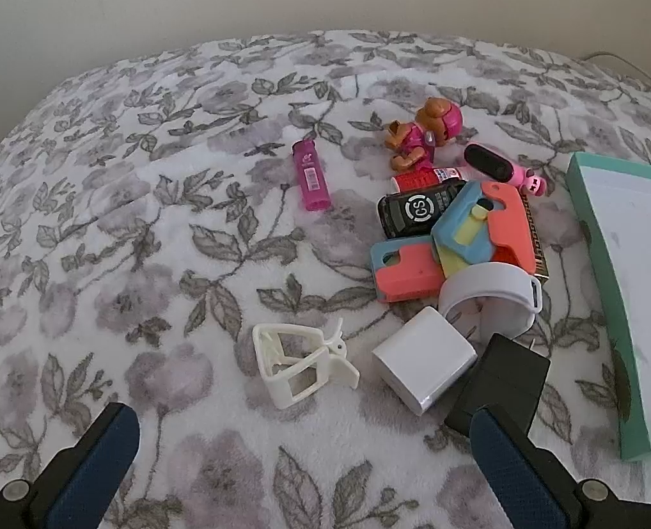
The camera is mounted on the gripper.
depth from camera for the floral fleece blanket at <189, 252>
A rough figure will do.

11 in

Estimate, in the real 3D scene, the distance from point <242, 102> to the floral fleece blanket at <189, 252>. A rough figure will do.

9 in

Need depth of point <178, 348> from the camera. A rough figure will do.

10 in

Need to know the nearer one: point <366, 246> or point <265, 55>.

point <366, 246>

